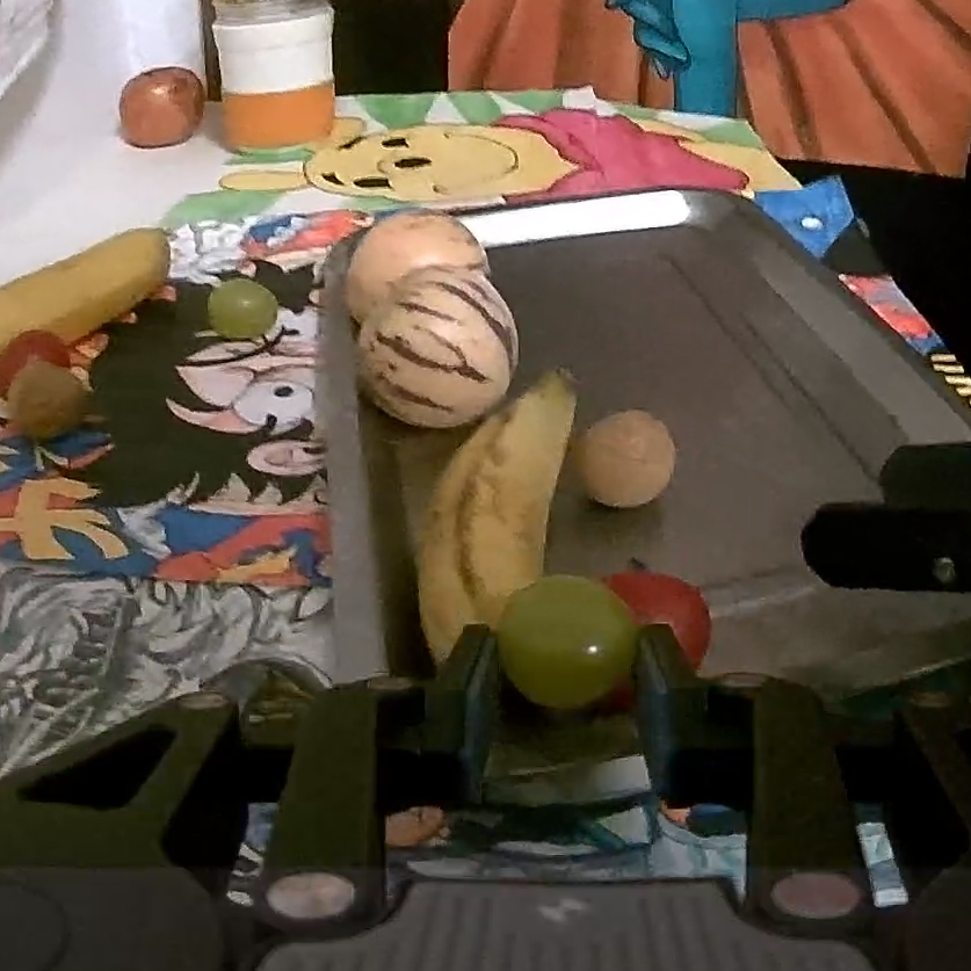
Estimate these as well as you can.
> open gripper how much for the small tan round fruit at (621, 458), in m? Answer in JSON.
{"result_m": 0.029}
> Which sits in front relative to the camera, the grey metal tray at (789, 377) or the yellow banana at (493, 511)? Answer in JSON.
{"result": "yellow banana"}
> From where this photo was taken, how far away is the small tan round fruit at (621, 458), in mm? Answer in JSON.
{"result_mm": 235}
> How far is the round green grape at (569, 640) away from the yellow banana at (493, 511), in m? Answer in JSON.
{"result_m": 0.064}
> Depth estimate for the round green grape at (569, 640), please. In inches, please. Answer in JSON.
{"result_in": 5.7}
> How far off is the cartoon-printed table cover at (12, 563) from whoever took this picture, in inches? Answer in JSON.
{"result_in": 8.1}
